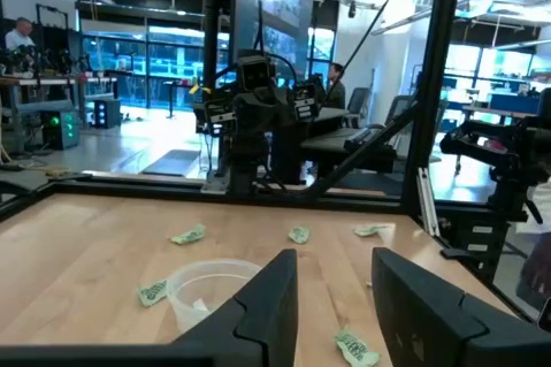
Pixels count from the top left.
How far forward is the green packet seen at [361, 358], measured from the fingertips along where the gripper points? Reply in plain English.
Answer:
About 0.184 m along the axis.
Should the jaws be shifted right to match up with the green packet seen at [361, 358]?
Answer:
yep
Tell me whether the green packet seen at [361, 358] is above or below the gripper axis in the wrist view, and how far. Reply in plain English.
Answer:
A correction of 0.213 m down.
